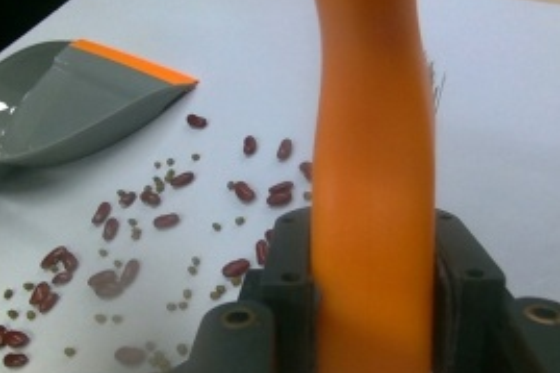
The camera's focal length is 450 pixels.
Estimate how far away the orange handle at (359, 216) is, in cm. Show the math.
True span ~ 2.2 cm
Edges: (312, 217), (431, 216)
Span in pixels = sqrt((431 - 312)**2 + (217 - 216)**2) = 119 px
Depth = focal length * true span / span in pixels = 450 * 2.2 / 119 = 8.3 cm
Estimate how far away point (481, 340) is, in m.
0.08
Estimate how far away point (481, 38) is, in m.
0.30
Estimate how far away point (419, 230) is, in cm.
8.1
